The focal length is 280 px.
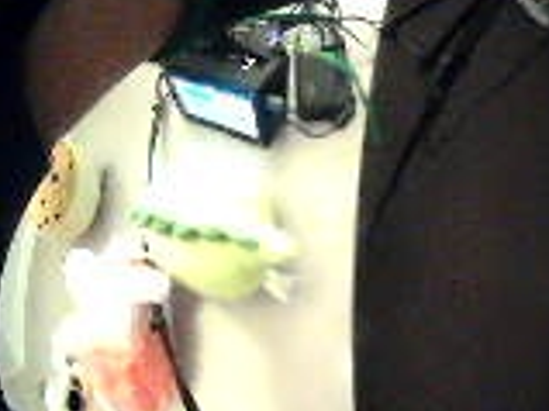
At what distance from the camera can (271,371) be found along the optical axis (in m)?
0.292

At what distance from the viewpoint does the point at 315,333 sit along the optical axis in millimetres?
299

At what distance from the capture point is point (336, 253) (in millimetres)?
321

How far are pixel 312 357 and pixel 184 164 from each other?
274 millimetres

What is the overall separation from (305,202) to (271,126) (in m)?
0.100

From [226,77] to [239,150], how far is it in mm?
108

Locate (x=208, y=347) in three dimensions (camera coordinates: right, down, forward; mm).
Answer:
(-87, 150, 302)

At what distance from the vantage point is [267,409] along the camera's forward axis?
11.02 inches

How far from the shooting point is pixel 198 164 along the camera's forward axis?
13.99 inches

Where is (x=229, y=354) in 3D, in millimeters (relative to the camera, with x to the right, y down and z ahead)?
(-64, 160, 300)

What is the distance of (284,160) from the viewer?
35.3cm

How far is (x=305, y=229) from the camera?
33.0 cm

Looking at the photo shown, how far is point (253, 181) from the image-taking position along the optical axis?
0.348 m

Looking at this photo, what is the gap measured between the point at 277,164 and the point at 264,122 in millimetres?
57

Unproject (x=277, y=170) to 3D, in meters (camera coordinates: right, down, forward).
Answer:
(0.003, -0.041, 0.350)

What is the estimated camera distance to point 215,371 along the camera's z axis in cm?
29.6
